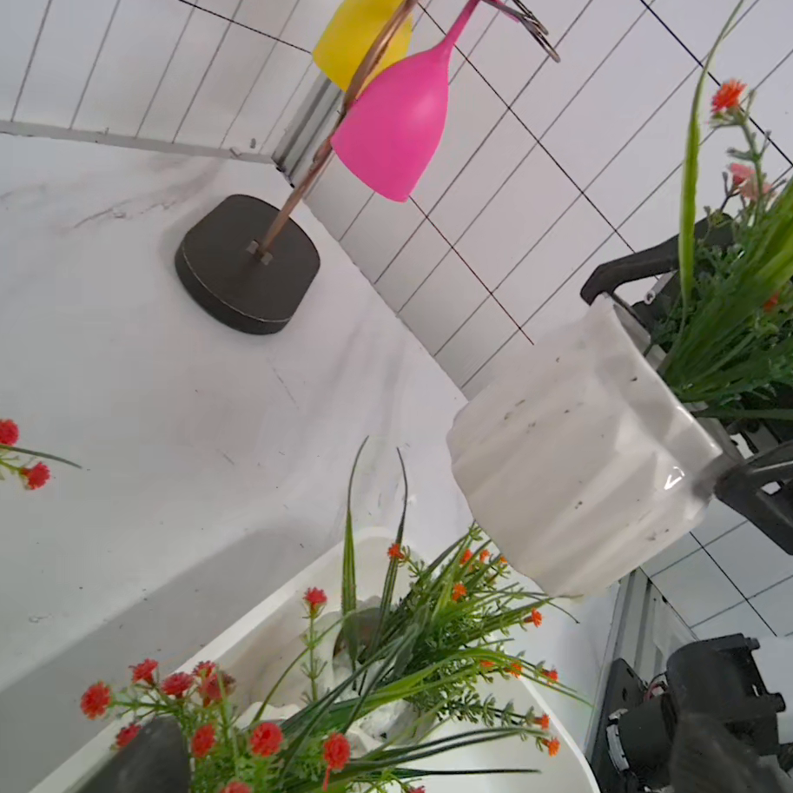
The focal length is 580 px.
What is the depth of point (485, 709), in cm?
28.5
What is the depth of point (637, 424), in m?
0.195
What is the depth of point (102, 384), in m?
0.407
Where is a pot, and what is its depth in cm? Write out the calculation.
Position in the image: (589, 465)
Edge pixels: (481, 527), (673, 395)
Span in the image = sqrt((673 - 481)**2 + (527 - 395)**2) = 233 px
Actual span ~ 8.1 cm
Distance from the camera = focal length * actual span / span in the image = 580 * 8.1 / 233 = 20.2 cm
